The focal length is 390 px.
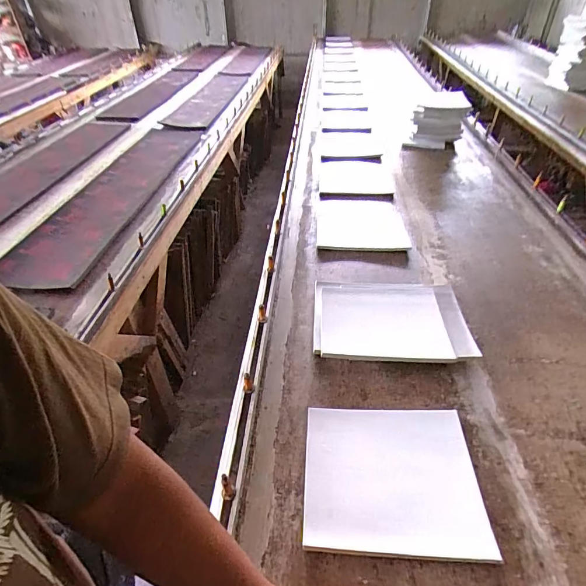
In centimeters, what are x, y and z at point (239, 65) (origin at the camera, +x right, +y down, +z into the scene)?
(-31.6, -133.5, 227.3)

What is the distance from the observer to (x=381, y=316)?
860 millimetres

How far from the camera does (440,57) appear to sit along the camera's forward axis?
236.3 cm

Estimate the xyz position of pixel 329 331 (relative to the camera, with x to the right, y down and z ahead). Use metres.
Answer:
(0.079, 0.084, 0.838)

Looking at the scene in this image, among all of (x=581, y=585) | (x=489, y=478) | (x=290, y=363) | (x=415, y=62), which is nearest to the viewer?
(x=581, y=585)

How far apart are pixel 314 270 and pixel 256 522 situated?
0.606 m

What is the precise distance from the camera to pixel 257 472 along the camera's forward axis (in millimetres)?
642

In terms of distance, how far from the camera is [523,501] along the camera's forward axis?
1.952 feet

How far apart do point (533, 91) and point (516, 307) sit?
1374mm

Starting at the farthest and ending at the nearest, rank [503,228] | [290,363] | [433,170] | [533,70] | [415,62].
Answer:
[415,62]
[533,70]
[433,170]
[503,228]
[290,363]

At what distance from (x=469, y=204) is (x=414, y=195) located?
0.177 meters

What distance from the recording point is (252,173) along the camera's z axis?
9.220 ft

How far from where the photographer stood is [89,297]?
3.404ft

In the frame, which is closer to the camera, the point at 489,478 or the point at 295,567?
the point at 295,567

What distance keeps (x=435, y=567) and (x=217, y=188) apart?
1938 mm

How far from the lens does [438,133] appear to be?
1.532m

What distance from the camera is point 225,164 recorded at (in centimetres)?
196.7

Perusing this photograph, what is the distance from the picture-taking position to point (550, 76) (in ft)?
6.517

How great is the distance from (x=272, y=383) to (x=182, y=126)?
1.350 metres

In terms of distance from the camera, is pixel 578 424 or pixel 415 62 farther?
pixel 415 62

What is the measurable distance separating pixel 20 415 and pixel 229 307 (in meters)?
1.801

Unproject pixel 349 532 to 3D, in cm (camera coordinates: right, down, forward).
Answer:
(8.3, 34.7, 56.3)

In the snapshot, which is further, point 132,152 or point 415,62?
point 415,62
